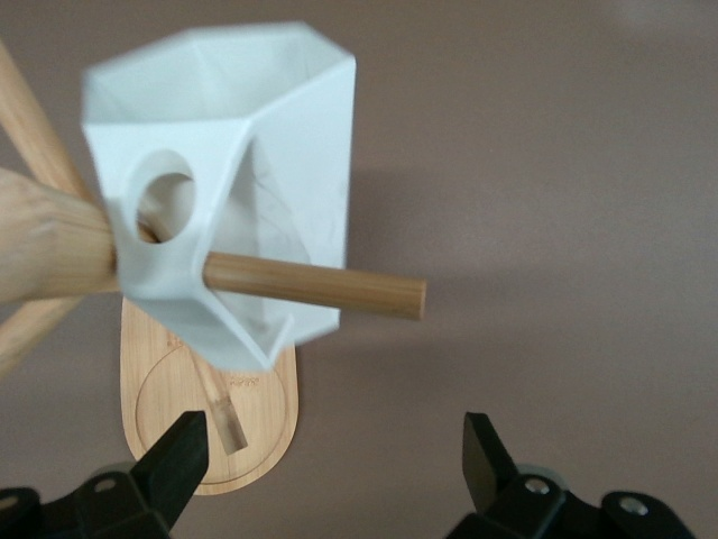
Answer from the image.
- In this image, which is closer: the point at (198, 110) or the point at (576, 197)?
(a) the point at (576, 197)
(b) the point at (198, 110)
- b
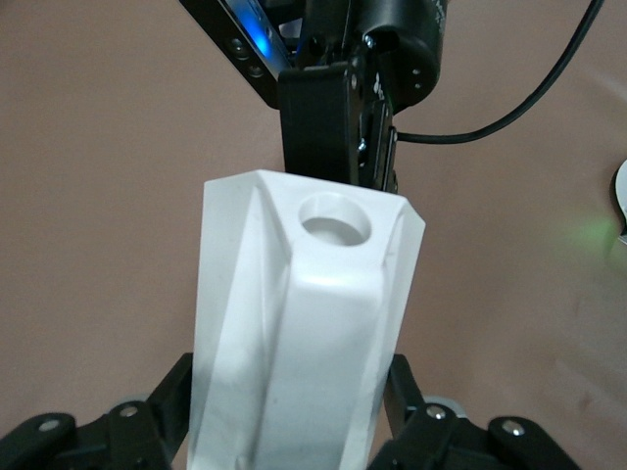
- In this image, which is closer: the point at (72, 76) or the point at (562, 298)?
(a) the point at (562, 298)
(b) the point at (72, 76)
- b
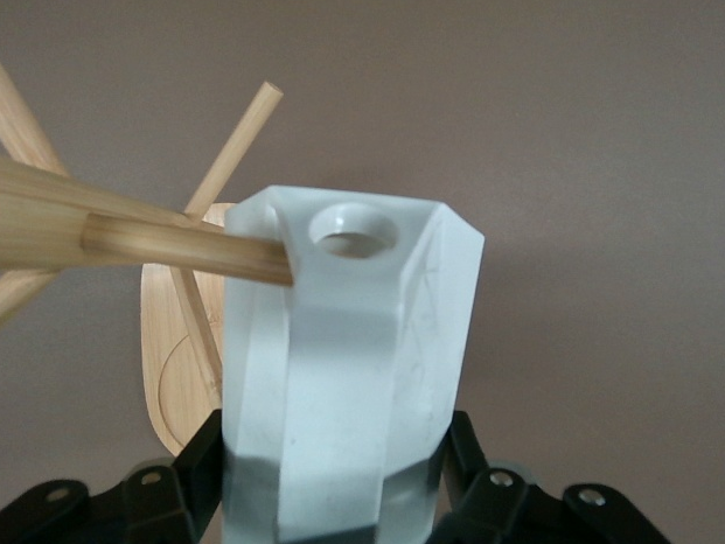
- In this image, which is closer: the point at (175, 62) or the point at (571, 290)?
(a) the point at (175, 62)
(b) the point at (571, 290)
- a
